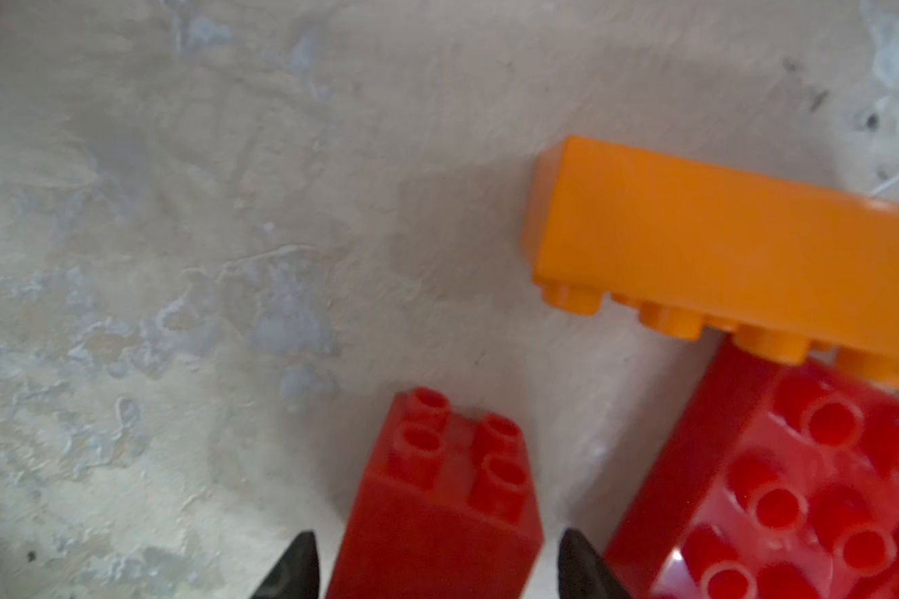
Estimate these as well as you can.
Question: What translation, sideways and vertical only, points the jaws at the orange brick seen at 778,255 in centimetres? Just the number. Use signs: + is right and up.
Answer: [4.7, 6.3]

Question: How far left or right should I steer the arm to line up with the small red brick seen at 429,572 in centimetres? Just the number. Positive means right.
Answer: -0.2

